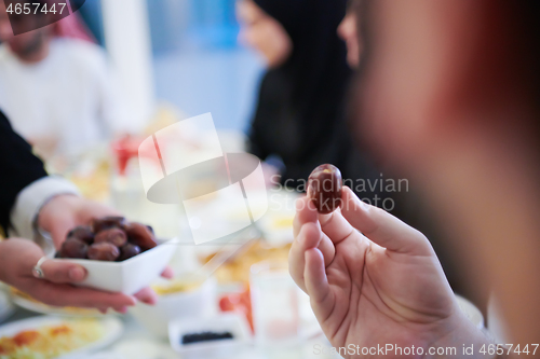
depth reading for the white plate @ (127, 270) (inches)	25.8
